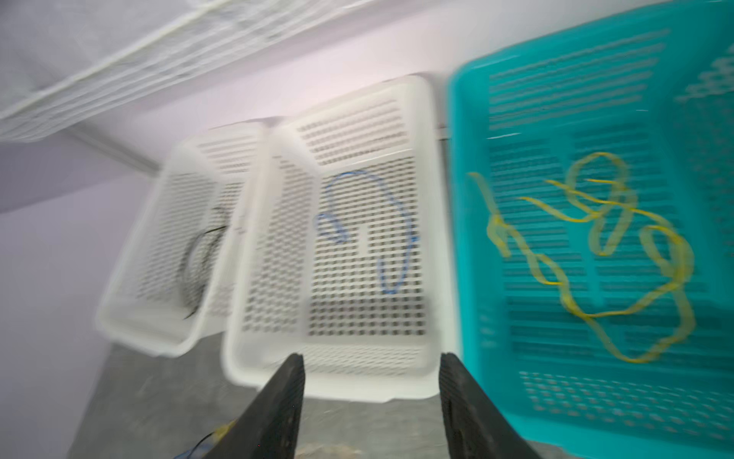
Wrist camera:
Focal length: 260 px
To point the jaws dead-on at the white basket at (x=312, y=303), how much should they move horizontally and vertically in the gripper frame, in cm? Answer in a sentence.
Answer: Move 8.6 centimetres to the left and 19.3 centimetres down.
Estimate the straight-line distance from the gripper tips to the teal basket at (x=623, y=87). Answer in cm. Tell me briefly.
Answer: 40.9 centimetres, roughly.
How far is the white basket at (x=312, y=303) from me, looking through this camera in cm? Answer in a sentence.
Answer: It's roughly 39.0 centimetres from the lens.
